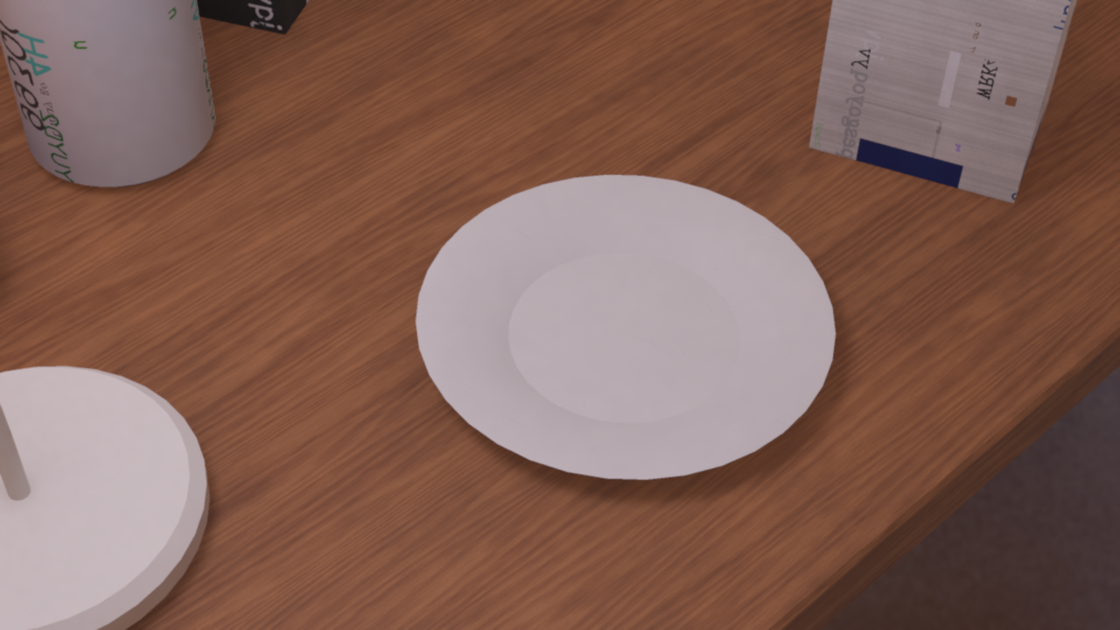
Q: What distance separates the spot at pixel 584,256 from the camera? Answer in a sentence.
A: The spot at pixel 584,256 has a depth from the camera of 67.5 centimetres.
Q: Estimate the true distance between the plate seen at 626,326 and the spot at pixel 584,256. Answer in a sentence.
A: The distance from the plate seen at 626,326 to the spot at pixel 584,256 is 4.0 centimetres.
Q: I want to know how far the spot at pixel 234,439 is from the camera. Answer in a sentence.
A: From the viewpoint of this photo, the spot at pixel 234,439 is 61.4 centimetres away.
Q: Checking: how far is the plate seen at 626,326 from my camera right now? Answer in a sentence.
A: Along the camera's viewing axis, the plate seen at 626,326 is 64.9 centimetres out.
Q: Which one is closer to the lens, the spot at pixel 1086,465 or the spot at pixel 653,288, in this image? Answer in a sentence.
A: The spot at pixel 1086,465 and the spot at pixel 653,288 differ in depth, and the closer of them is the spot at pixel 653,288.
Q: What distance is the spot at pixel 695,526 from the camera at? Answer in a sentence.
A: The camera's distance to the spot at pixel 695,526 comes out to 59.1 centimetres.
Q: distance camera the spot at pixel 519,567
Answer in a sentence.
A: Judging by eye, the spot at pixel 519,567 is 57.8 centimetres from the camera.
